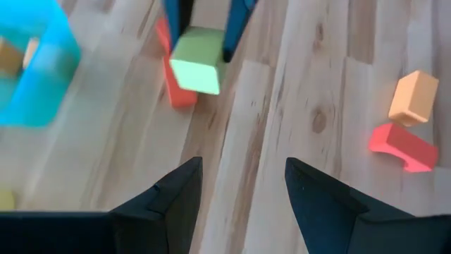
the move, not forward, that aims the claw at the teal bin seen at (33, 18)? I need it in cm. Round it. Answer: 22 cm left, 8 cm up
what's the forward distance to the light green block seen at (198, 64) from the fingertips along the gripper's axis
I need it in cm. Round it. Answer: Around 4 cm
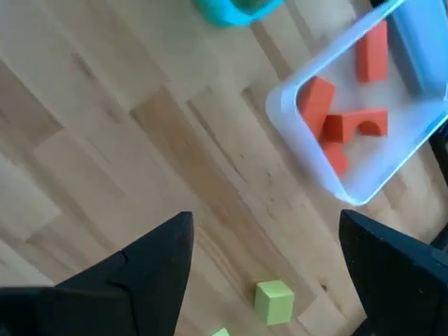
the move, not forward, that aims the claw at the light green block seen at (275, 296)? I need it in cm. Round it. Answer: 3 cm right, 19 cm down
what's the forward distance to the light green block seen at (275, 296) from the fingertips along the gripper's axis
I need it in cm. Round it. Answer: Around 16 cm
